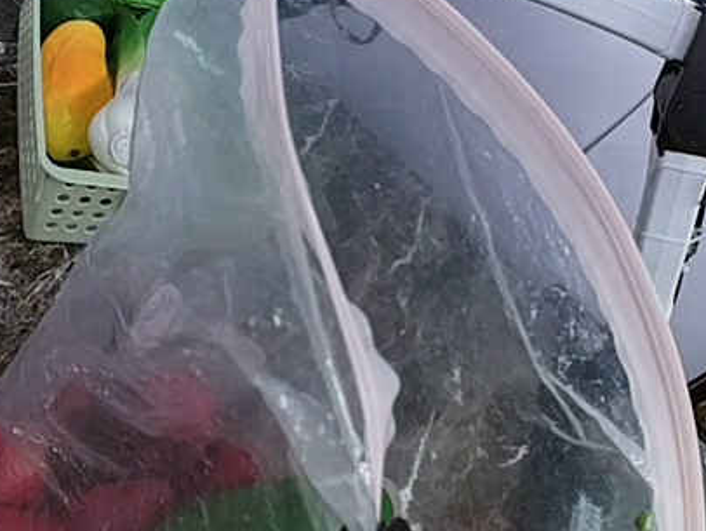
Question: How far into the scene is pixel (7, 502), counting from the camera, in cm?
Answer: ~15.9 cm.

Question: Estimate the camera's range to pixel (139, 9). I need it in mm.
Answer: ~488 mm.

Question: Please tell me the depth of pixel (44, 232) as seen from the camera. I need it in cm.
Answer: ~36.4 cm.

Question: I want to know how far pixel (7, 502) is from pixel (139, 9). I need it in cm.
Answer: ~45.9 cm.

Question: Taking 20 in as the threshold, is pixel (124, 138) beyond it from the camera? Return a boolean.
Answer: False

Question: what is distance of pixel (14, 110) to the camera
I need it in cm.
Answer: ~41.9 cm.

